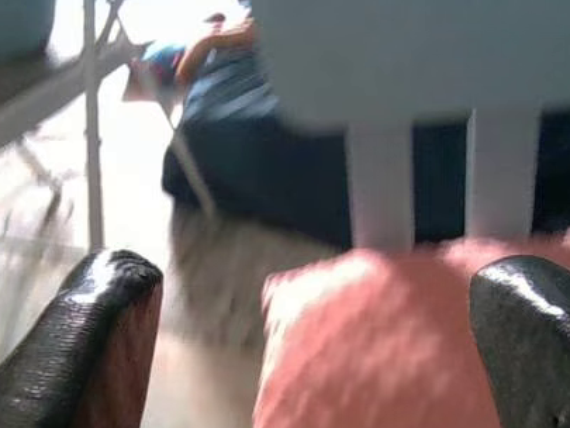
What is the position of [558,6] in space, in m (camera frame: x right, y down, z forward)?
(0.166, -0.126, 0.356)

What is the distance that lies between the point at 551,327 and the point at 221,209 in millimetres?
992

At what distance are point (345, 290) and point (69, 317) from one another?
1.077 ft

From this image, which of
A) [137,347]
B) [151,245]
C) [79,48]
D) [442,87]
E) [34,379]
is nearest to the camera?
[34,379]

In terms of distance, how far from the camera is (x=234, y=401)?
764 mm

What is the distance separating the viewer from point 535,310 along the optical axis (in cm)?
8.0

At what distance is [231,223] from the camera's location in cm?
105.4

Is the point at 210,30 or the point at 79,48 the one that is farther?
the point at 210,30

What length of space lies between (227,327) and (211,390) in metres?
0.109

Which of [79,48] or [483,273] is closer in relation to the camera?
[483,273]

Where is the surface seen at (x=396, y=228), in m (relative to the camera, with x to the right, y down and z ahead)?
(0.084, 0.012, 0.432)

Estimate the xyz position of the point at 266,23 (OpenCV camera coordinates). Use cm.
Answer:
(-1.1, -12.1, 37.4)

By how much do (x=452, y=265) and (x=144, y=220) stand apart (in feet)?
2.659

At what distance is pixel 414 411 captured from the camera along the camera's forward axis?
306mm

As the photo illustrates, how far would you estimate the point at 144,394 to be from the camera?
9.3 centimetres

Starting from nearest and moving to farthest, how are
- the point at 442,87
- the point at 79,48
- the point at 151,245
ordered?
the point at 442,87, the point at 79,48, the point at 151,245

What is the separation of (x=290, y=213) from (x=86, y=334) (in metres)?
0.911

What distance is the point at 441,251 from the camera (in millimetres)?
411

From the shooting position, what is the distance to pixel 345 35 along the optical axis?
373 millimetres

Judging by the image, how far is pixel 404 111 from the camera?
39.4 centimetres

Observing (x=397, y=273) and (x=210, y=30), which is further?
(x=210, y=30)

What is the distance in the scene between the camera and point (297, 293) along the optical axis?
0.414 m

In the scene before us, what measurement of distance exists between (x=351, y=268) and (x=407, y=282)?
4.7cm
